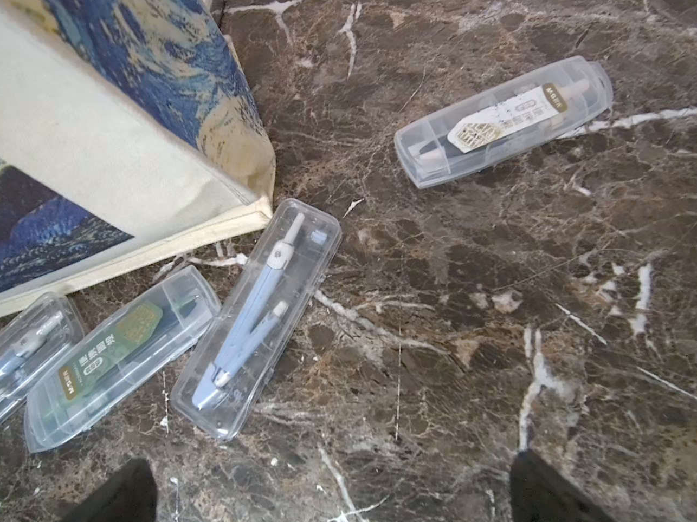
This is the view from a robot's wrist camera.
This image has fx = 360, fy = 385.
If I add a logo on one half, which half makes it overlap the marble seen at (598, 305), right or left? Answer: right
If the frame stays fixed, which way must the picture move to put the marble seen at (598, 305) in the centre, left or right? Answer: left
